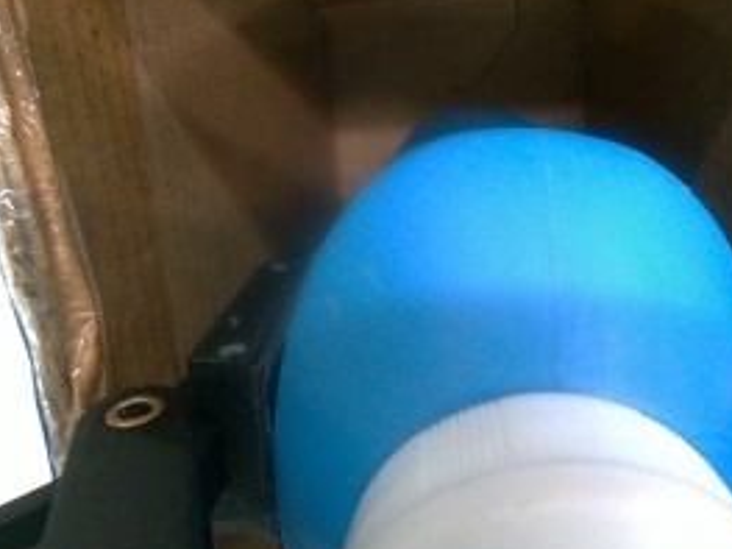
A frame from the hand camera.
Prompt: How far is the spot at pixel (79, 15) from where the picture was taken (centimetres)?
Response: approximately 8.2 cm

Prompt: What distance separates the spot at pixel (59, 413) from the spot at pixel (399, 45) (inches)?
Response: approximately 6.9 in

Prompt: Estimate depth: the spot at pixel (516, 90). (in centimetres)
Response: approximately 20.6 cm

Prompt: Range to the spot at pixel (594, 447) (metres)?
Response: approximately 0.054 m

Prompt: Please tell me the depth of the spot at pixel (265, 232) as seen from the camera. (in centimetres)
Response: approximately 14.6 cm

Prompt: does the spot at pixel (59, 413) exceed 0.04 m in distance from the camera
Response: yep

